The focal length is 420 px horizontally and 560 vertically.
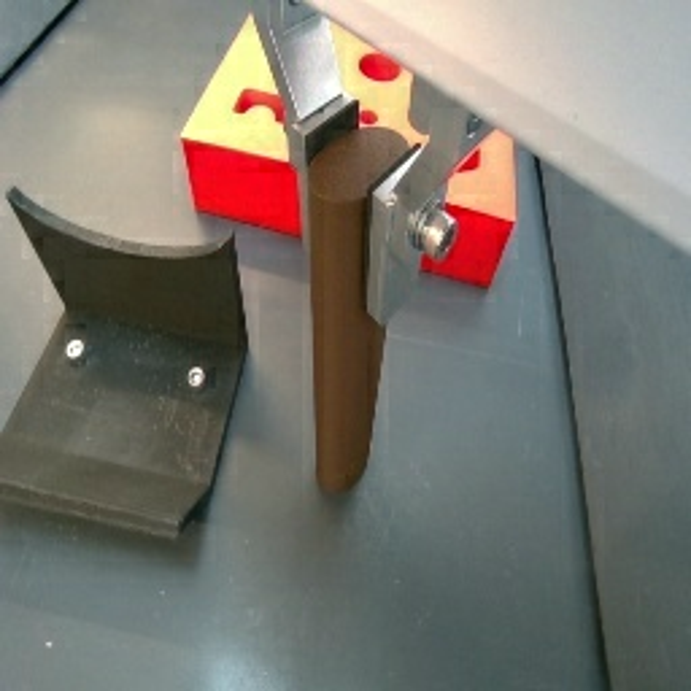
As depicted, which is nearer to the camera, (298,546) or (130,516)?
(130,516)

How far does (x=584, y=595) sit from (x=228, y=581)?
185mm

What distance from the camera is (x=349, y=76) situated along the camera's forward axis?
33.1cm

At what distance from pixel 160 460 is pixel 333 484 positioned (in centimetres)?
9.5

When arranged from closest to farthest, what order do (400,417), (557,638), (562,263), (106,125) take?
(557,638) < (400,417) < (562,263) < (106,125)

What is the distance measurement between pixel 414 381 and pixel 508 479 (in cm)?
7.0

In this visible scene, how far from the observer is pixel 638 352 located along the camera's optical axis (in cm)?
24.4

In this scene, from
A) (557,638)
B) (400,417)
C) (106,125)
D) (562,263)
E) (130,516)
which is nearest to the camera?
(130,516)

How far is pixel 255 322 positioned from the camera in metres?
0.282

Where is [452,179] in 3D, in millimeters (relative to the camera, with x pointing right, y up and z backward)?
(77, 84, -282)

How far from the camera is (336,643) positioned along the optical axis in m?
0.201

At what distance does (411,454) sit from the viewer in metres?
0.247

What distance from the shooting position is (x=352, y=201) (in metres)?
0.127

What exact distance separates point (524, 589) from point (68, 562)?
0.764 feet

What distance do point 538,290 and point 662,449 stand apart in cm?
12.0

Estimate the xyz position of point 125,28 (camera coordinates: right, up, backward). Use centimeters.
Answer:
(-22.4, 25.1, -44.0)

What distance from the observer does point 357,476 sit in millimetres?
232

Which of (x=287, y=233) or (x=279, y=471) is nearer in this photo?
(x=279, y=471)

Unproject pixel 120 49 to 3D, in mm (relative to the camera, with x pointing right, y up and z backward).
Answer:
(-219, 224, -420)

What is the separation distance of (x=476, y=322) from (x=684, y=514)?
13.8 centimetres

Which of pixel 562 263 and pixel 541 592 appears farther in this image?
pixel 562 263

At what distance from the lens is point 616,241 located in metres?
0.283

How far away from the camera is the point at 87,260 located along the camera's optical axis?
0.772ft
